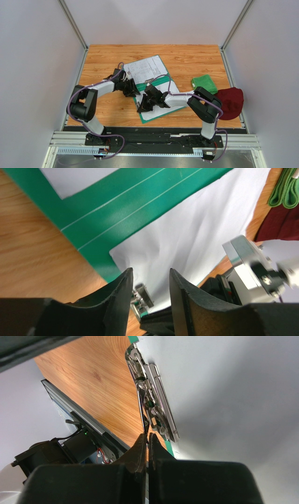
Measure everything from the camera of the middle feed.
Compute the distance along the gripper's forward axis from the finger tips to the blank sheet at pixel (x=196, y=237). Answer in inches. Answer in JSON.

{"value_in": 3.5}

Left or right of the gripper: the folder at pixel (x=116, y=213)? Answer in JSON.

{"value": "left"}

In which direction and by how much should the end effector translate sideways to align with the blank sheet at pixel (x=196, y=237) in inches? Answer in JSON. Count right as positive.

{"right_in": 2.8}

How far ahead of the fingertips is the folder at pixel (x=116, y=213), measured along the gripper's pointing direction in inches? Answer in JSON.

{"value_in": 1.0}

